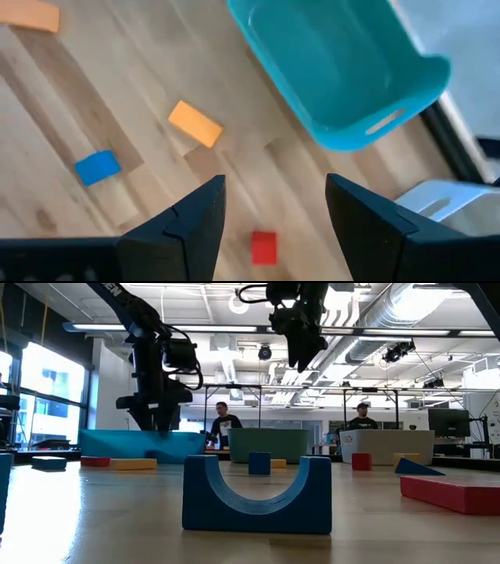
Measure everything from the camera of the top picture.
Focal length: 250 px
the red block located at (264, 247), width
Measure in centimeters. 3.2
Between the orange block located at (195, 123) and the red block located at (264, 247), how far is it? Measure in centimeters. 16.9
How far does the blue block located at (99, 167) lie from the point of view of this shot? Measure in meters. 0.290
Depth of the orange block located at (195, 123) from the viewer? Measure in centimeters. 30.1
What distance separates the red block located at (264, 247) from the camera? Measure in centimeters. 30.1
